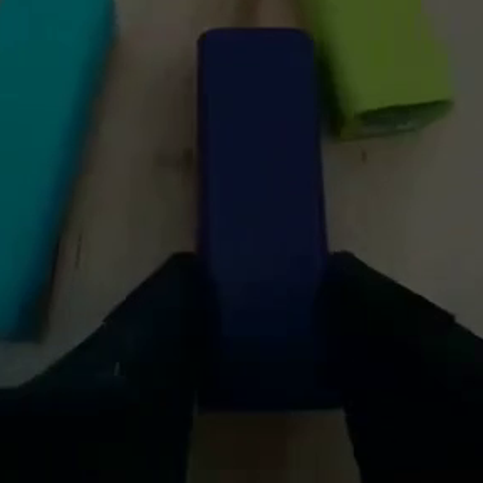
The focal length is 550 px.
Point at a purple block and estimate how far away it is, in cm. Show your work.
Location: (255, 198)
Opposite edges: (253, 29), (271, 407)
Size in pixels = √((271 − 253)² + (407 − 29)²) = 378 px
Physical size ≈ 7.0 cm
Distance = focal length × physical size / size in pixels = 550 × 7.0 / 378 = 10.2 cm
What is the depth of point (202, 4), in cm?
12.8
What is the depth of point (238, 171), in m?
0.100
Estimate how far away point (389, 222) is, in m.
0.111
